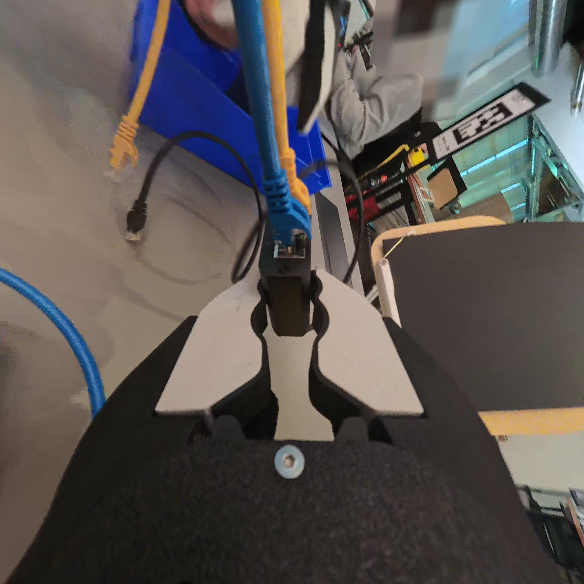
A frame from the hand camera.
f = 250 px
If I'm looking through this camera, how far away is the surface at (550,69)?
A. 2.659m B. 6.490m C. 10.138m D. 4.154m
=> D. 4.154m
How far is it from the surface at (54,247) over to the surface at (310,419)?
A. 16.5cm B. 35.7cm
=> B. 35.7cm
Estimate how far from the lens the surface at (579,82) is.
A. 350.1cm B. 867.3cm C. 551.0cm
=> A. 350.1cm
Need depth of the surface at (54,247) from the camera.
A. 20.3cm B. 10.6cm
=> A. 20.3cm
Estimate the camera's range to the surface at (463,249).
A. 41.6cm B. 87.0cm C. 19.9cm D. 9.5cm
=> A. 41.6cm
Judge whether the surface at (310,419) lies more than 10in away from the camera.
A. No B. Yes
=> B. Yes
